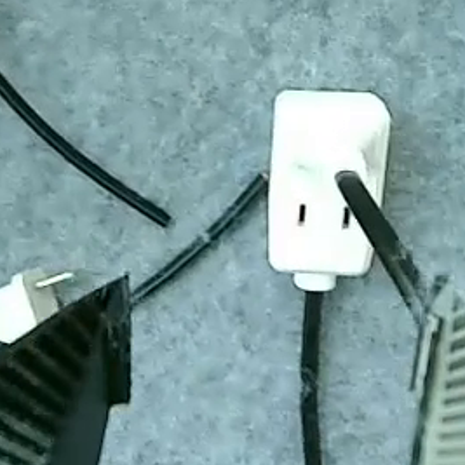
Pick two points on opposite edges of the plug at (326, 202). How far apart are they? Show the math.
Actual span ≈ 5.5 cm
Endpoints: (322, 290), (332, 92)
Span in pixels = √((332 - 322)² + (290 - 92)²) = 198 px
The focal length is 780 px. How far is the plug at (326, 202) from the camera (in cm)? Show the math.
Distance from the camera = focal length × actual span / span in pixels = 780 × 5.5 / 198 = 21.7 cm
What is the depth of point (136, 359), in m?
0.254
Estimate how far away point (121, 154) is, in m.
0.236
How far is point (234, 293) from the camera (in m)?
0.242
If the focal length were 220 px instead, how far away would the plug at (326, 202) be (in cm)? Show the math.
Distance from the camera = focal length × actual span / span in pixels = 220 × 5.5 / 198 = 6.1 cm
